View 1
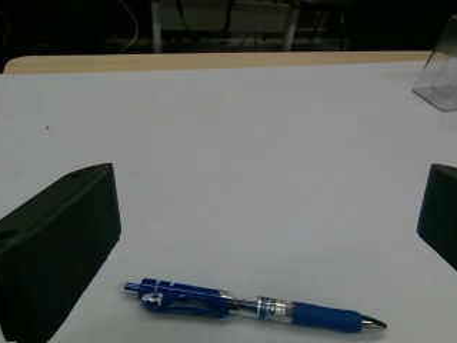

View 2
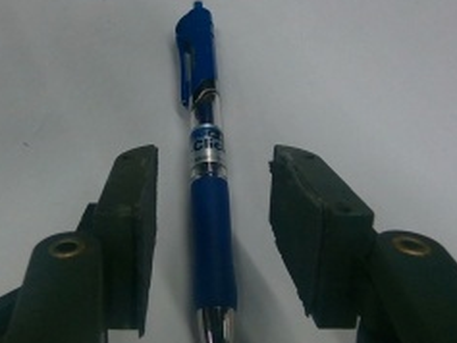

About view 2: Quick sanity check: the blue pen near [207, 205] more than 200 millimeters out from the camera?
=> Nope.
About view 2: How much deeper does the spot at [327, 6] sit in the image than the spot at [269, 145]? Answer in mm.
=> By about 43 millimeters.
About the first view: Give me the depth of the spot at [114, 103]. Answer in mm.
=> 324 millimeters.
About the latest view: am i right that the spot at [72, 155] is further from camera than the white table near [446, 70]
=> Nope.
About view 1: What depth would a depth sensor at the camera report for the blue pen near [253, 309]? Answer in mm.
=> 172 millimeters, roughly.
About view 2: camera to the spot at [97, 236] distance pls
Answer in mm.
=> Estimated at 70 millimeters.
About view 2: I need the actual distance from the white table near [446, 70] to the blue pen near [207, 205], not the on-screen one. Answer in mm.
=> My estimate is 112 millimeters.
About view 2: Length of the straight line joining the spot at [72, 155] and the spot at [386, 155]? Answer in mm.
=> ~106 millimeters
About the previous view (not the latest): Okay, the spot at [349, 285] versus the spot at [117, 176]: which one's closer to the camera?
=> Closer: the spot at [349, 285]
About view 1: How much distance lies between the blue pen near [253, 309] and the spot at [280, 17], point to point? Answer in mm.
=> That's roughly 1799 millimeters.
